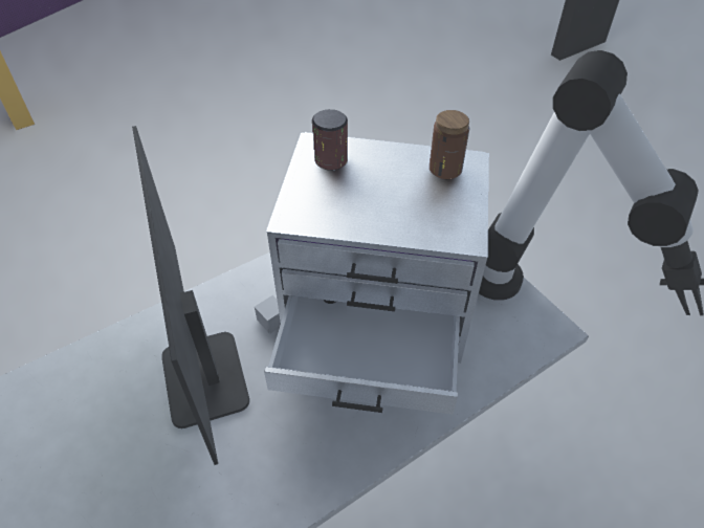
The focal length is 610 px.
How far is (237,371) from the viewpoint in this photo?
141.2 cm

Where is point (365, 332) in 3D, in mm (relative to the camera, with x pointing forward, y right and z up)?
(1362, 30, -154)

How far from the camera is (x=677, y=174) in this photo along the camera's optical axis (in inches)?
45.45

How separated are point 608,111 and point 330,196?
55.4 centimetres

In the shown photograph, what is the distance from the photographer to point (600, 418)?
7.213 ft

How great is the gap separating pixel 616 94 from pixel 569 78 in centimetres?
9.2

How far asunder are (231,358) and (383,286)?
432mm

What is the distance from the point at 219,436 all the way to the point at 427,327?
1.678ft

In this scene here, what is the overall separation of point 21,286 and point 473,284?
2.15 m

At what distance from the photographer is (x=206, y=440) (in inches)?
41.15

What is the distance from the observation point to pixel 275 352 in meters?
1.26

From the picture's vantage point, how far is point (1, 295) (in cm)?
258.3

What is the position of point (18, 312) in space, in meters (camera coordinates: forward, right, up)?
(2.526, -1.349, -0.198)

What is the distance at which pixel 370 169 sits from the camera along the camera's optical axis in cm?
132.0

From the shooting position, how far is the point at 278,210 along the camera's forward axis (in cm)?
123.5

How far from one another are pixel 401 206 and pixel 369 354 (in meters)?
0.33

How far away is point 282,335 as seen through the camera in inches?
51.20

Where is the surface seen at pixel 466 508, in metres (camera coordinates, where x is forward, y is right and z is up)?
(1.990, 0.379, -0.807)
